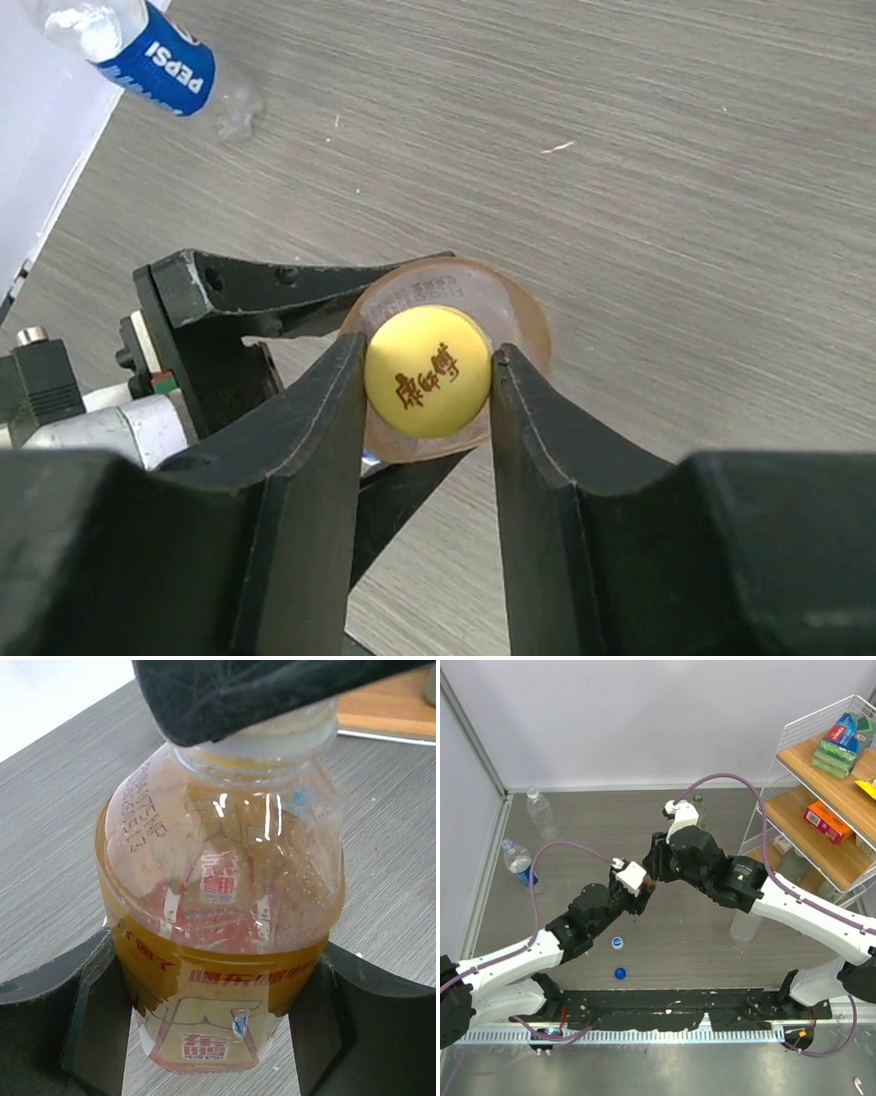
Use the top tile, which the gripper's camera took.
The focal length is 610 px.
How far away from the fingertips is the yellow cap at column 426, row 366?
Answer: Approximately 0.7 in.
